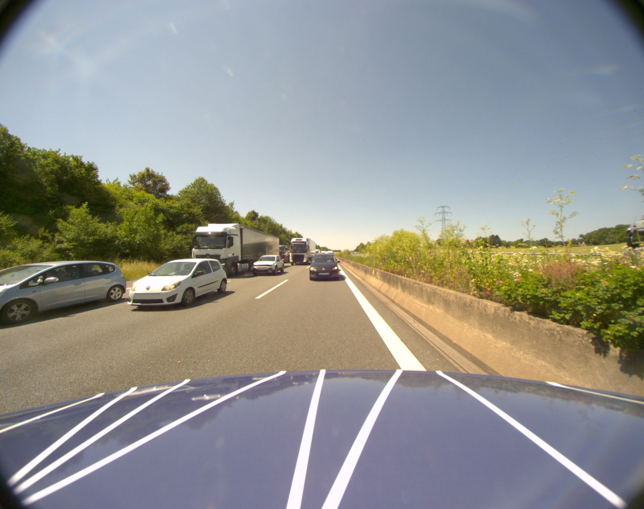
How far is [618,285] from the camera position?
2064 millimetres

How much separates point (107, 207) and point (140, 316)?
87.9 feet

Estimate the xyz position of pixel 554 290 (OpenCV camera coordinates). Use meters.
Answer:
(2.40, 0.34, 2.34)

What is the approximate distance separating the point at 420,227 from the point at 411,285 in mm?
1642

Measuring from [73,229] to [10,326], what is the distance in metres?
14.7

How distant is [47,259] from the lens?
45.8 feet

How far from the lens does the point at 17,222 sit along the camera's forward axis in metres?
16.4

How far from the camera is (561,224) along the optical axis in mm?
2175

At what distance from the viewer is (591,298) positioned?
2.04m

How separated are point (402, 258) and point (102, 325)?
853 cm

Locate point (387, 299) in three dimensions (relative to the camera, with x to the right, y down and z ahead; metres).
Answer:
(2.23, 1.47, 7.90)

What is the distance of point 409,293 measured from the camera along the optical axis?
6157mm

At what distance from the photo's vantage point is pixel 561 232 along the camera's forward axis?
2194mm

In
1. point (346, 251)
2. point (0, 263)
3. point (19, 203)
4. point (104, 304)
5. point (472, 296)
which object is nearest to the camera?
point (472, 296)

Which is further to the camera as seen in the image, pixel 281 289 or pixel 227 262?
pixel 227 262

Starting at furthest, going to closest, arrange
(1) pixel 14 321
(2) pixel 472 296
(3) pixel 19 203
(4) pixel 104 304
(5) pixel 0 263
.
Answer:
(3) pixel 19 203
(5) pixel 0 263
(4) pixel 104 304
(1) pixel 14 321
(2) pixel 472 296

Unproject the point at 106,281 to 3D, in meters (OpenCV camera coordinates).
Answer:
(-7.40, 0.84, 7.74)

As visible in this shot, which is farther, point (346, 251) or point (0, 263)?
point (346, 251)

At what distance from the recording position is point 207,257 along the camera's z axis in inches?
604

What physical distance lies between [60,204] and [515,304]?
3394 centimetres

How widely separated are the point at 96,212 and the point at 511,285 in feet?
104

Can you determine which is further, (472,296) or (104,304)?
(104,304)

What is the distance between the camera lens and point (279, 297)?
8921 millimetres
